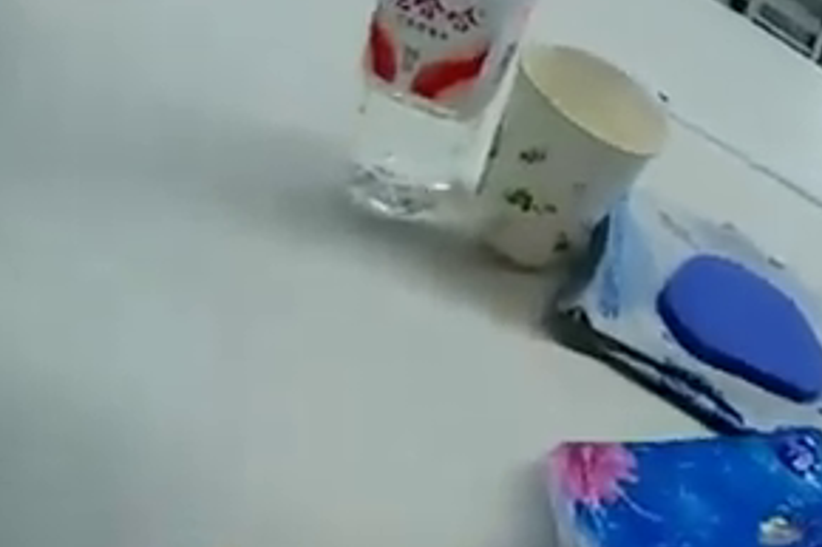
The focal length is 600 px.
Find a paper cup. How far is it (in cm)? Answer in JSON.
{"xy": [582, 128], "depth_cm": 20.0}
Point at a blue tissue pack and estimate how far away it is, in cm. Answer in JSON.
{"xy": [659, 520], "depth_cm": 18.5}
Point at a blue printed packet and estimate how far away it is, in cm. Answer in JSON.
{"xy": [602, 313], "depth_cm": 24.6}
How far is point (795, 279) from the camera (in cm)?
32.8
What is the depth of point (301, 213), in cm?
23.9
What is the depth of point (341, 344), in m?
0.209
